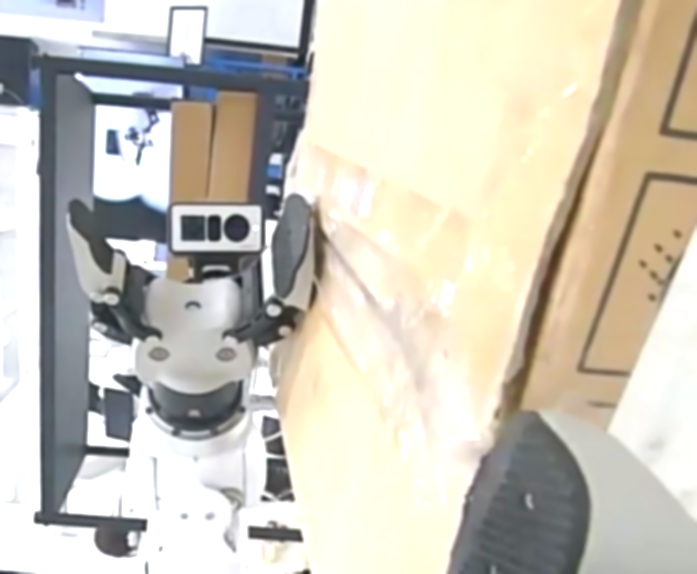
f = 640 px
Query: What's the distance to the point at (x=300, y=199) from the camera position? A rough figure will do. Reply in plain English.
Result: Maybe 0.34 metres.
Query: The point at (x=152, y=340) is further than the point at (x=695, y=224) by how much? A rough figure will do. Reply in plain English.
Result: The point at (x=152, y=340) is farther by 0.22 metres.
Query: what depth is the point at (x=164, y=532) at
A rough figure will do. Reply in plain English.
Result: Close to 0.46 metres.
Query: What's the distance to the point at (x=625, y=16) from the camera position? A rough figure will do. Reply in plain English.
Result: It's 0.11 metres away.
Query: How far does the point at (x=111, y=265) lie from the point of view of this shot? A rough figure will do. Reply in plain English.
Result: Roughly 0.32 metres.
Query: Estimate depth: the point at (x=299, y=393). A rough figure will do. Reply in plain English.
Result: Depth: 0.34 metres.
